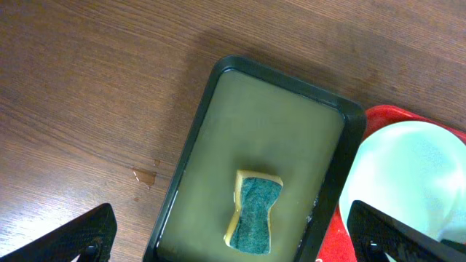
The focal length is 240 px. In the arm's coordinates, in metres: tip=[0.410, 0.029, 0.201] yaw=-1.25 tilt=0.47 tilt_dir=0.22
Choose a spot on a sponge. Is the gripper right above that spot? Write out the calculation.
Sponge: at (258, 185)
Going straight down, the gripper lands at: (224, 159)
Offset right in the picture: about 0.039 m
Offset up in the picture: about -0.029 m
Picture right, in the arm's axes = (cos(yaw), sin(yaw)) = (cos(-1.25), sin(-1.25)) = (0.315, -0.949)
Picture up, in the arm's axes = (-sin(yaw), cos(yaw)) = (0.949, 0.315)
Move = offset right * picture right + offset up * picture up = 0.039 * (0.315, -0.949) + (-0.029) * (0.949, 0.315) = (-0.015, -0.046) m
Goal = tip + move = (0.410, 0.029) + (-0.015, -0.046) = (0.395, -0.017) m
Distance to move = sqrt((-0.015)^2 + (-0.046)^2) = 0.048 m
Lined up (within 0.02 m)? 0.048 >= 0.02, so no
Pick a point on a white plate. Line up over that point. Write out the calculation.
White plate: at (406, 177)
Going straight down, the gripper lands at: (224, 159)
Offset right in the picture: about 0.244 m
Offset up in the picture: about -0.025 m
Picture right, in the arm's axes = (cos(yaw), sin(yaw)) = (cos(-1.25), sin(-1.25)) = (0.315, -0.949)
Picture up, in the arm's axes = (-sin(yaw), cos(yaw)) = (0.949, 0.315)
Move = offset right * picture right + offset up * picture up = 0.244 * (0.315, -0.949) + (-0.025) * (0.949, 0.315) = (0.053, -0.239) m
Goal = tip + move = (0.410, 0.029) + (0.053, -0.239) = (0.463, -0.210) m
Distance to move = sqrt(0.053^2 + (-0.239)^2) = 0.245 m
Lined up already (within 0.02 m)? 0.245 >= 0.02, so no
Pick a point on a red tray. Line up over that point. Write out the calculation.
Red tray: at (384, 115)
Going straight down, the gripper lands at: (224, 159)
Offset right in the picture: about 0.209 m
Offset up in the picture: about 0.058 m
Picture right, in the arm's axes = (cos(yaw), sin(yaw)) = (cos(-1.25), sin(-1.25)) = (0.315, -0.949)
Picture up, in the arm's axes = (-sin(yaw), cos(yaw)) = (0.949, 0.315)
Move = offset right * picture right + offset up * picture up = 0.209 * (0.315, -0.949) + 0.058 * (0.949, 0.315) = (0.121, -0.180) m
Goal = tip + move = (0.410, 0.029) + (0.121, -0.180) = (0.531, -0.151) m
Distance to move = sqrt(0.121^2 + (-0.180)^2) = 0.217 m
Lined up already (within 0.02 m)? 0.217 >= 0.02, so no
